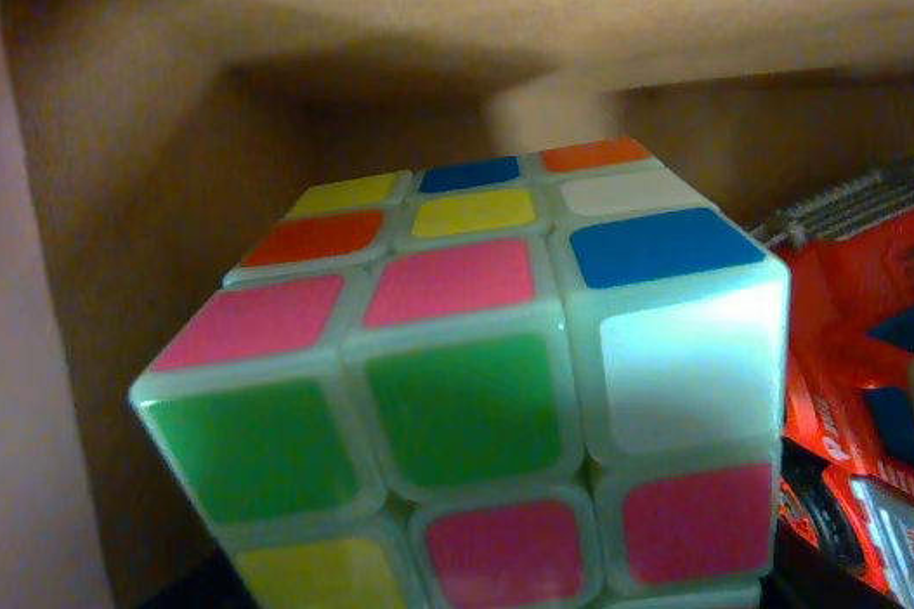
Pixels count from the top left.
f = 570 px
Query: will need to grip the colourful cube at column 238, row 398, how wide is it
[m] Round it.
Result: 0.02 meters
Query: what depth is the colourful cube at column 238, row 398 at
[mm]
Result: 49 millimeters
